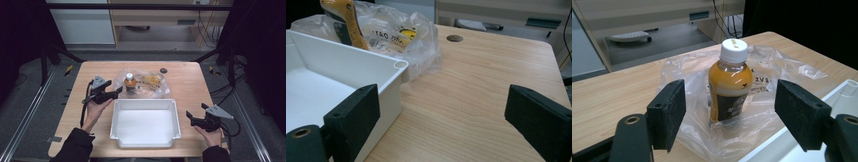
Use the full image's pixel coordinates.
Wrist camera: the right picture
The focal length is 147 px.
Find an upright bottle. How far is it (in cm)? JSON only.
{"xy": [729, 82], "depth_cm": 17.1}
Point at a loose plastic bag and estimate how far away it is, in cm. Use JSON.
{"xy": [780, 71], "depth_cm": 33.3}
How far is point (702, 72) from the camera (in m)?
0.28
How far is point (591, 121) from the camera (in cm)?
26.6
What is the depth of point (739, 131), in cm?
17.0
